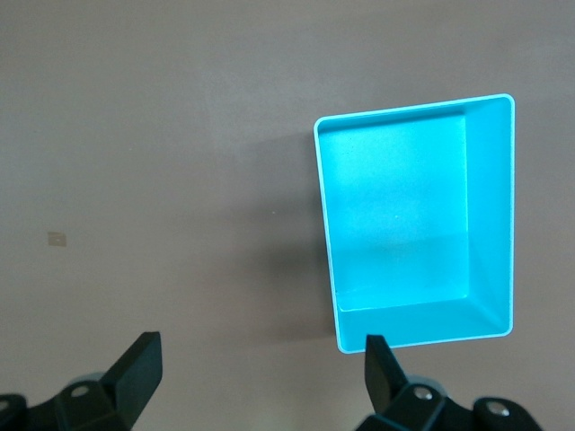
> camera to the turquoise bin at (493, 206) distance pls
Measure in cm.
46.8 centimetres.
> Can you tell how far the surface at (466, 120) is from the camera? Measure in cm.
50.5 centimetres.
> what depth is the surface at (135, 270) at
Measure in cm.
56.7 centimetres.
